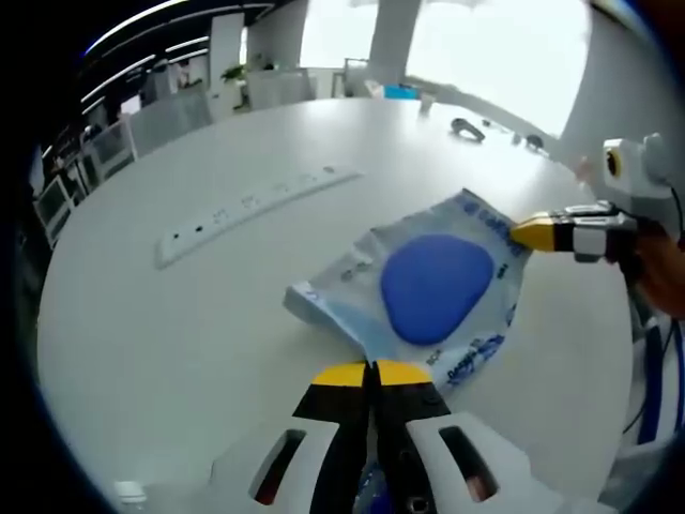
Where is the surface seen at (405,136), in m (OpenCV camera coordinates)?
(0.099, -0.310, 0.485)

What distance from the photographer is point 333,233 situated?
9.12 inches

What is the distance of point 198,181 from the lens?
0.917 ft

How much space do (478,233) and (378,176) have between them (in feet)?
0.618

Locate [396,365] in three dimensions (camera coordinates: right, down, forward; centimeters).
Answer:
(1.5, 4.8, 10.0)

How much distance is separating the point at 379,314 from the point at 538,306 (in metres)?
0.202

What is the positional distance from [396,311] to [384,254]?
46 mm

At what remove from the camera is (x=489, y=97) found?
55.79 inches

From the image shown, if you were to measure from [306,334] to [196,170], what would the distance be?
0.371m

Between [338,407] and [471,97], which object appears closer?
[338,407]

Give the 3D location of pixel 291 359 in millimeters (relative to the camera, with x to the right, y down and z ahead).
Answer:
(-52, 68, 146)

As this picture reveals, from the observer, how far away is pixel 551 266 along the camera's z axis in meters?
0.253

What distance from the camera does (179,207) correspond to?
0.772 ft

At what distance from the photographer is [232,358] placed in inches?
5.41

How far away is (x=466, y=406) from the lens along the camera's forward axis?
134 millimetres

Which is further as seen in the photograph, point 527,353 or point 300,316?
point 527,353

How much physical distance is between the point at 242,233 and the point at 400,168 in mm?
266

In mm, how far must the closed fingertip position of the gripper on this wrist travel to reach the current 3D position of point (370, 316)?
24

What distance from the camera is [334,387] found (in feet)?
0.279

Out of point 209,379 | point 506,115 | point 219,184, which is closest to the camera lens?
point 209,379

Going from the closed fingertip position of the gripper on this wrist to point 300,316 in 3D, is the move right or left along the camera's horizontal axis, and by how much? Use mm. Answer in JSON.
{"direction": "left", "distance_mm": 39}

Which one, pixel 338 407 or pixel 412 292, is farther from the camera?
pixel 412 292

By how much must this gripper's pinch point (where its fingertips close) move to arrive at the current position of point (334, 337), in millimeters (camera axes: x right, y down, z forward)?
(-20, 4, 37)

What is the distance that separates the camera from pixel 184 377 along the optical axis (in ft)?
0.383

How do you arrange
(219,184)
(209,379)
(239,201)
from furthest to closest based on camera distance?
(219,184) → (239,201) → (209,379)

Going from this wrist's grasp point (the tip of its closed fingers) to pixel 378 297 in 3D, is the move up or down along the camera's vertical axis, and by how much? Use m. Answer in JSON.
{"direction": "up", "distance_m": 0.029}

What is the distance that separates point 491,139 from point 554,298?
77.5 centimetres
